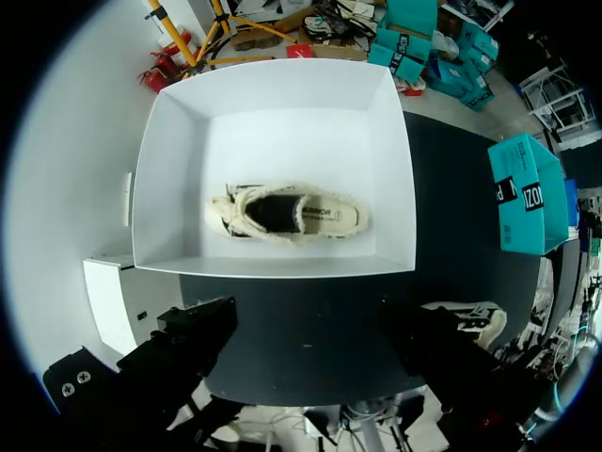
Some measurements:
The surface at (449, 137) — depth?
Answer:
344 mm
For this image, determine the depth of the surface at (193, 174).
Answer:
341 mm
Where along the depth axis is the surface at (265, 330), counting from the camera?
Answer:
345 mm
Looking at this photo, what's the depth of the surface at (272, 261)?
Answer:
318 mm
Could you check if the surface at (420, 162) is closer to the camera than 840 mm? (yes/no)
Answer:
yes
Judging from the image, how far is the surface at (270, 255) from the surface at (272, 261)?
Answer:
26 mm
Is the surface at (226, 115) in excess of 100 mm from the lens? (yes/no)
Answer:
yes
